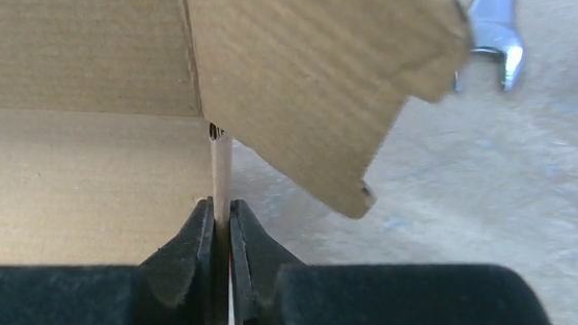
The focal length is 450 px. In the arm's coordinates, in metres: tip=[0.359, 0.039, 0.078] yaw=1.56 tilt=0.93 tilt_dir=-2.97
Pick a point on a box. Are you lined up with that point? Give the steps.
Box: pixel (48, 11)
Where the gripper would land if lowered straight down: (259, 185)
Gap right in the picture ≈ -0.047 m
Gap up in the picture ≈ 0.057 m
Picture right, in the arm's axes = (cos(yaw), sin(yaw)) = (cos(1.56), sin(1.56)) = (0.011, 1.000)
Picture up, in the arm's axes = (-sin(yaw), cos(yaw)) = (-1.000, 0.011)
Move = gap right · picture right + gap up · picture up = -0.047 · (0.011, 1.000) + 0.057 · (-1.000, 0.011) = (-0.058, -0.046) m
Target = tip + move = (0.359, 0.039) + (-0.058, -0.046) = (0.301, -0.007) m
Length of the move = √((-0.058)² + (-0.046)²) = 0.074 m
Lined up (within 0.02 m)? 0.074 ≥ 0.02, so no
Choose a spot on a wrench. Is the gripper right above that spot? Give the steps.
Wrench: pixel (491, 11)
Where the gripper would land if lowered straight down: (259, 185)
Gap right in the picture ≈ 0.103 m
Gap up in the picture ≈ 0.076 m
Picture right, in the arm's axes = (cos(yaw), sin(yaw)) = (cos(1.56), sin(1.56)) = (0.011, 1.000)
Picture up, in the arm's axes = (-sin(yaw), cos(yaw)) = (-1.000, 0.011)
Move = gap right · picture right + gap up · picture up = 0.103 · (0.011, 1.000) + 0.076 · (-1.000, 0.011) = (-0.075, 0.104) m
Target = tip + move = (0.359, 0.039) + (-0.075, 0.104) = (0.284, 0.143) m
Length of the move = √((-0.075)² + 0.104²) = 0.128 m
Lined up (within 0.02 m)? 0.128 ≥ 0.02, so no
